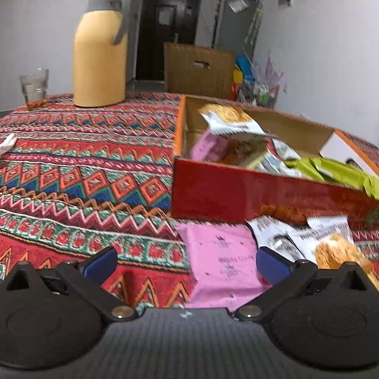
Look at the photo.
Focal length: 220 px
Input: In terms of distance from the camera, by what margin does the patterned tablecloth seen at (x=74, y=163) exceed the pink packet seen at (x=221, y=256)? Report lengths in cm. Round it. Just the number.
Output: 11
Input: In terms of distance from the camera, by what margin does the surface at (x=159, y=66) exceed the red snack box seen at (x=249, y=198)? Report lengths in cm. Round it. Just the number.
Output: 390
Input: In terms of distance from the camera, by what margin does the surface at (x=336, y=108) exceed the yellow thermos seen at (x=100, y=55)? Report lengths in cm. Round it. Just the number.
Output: 63
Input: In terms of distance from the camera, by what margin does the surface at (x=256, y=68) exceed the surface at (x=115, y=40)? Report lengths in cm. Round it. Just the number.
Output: 200
